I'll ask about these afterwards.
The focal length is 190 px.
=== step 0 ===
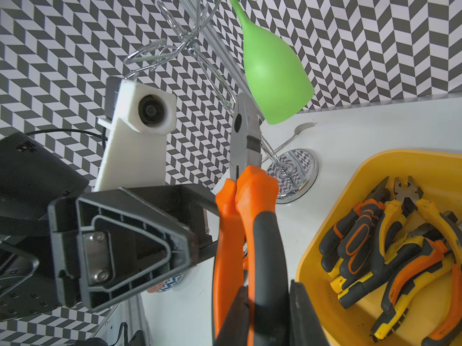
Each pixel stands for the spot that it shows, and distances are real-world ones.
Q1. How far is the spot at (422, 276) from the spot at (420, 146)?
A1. Just about 23 centimetres.

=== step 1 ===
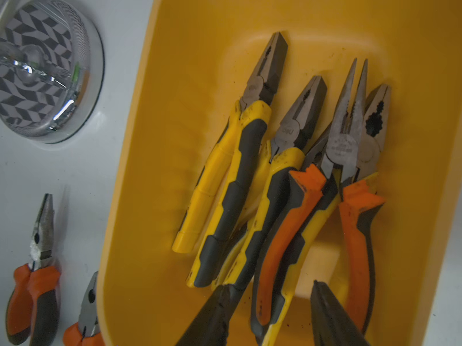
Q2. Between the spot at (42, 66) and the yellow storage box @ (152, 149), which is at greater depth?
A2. It's the spot at (42, 66).

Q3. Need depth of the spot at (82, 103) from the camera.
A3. 24 centimetres, roughly.

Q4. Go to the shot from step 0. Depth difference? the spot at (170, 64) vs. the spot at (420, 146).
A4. The spot at (170, 64) is farther by 31 centimetres.

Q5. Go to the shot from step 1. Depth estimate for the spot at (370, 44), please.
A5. Around 14 centimetres.

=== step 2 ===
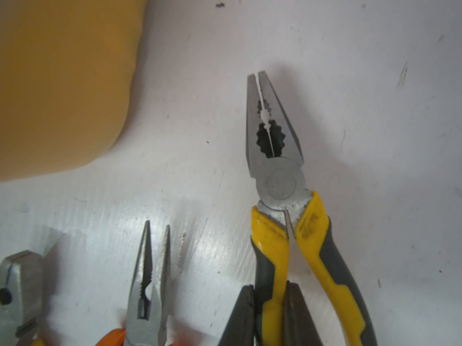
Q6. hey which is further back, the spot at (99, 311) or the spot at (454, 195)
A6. Looks like the spot at (99, 311).

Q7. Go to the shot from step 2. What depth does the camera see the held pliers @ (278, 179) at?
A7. Maybe 9 centimetres.

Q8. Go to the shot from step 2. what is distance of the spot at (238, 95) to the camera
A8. I'd say 11 centimetres.

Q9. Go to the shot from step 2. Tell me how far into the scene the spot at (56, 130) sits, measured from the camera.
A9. 8 centimetres.

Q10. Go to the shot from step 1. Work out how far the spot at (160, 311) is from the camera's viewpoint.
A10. Somewhere near 14 centimetres.

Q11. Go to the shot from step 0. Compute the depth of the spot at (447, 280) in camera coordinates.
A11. Its depth is about 19 centimetres.

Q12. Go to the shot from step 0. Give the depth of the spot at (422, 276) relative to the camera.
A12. Its depth is about 18 centimetres.

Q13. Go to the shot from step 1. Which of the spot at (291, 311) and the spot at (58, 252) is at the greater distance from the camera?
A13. The spot at (58, 252) is more distant.

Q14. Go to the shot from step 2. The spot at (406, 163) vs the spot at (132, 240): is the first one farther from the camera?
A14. No

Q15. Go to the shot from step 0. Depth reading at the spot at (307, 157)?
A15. Estimated at 43 centimetres.

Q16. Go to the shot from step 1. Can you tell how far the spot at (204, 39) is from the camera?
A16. Looks like 16 centimetres.

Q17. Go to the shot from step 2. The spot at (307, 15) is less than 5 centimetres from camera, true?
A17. No

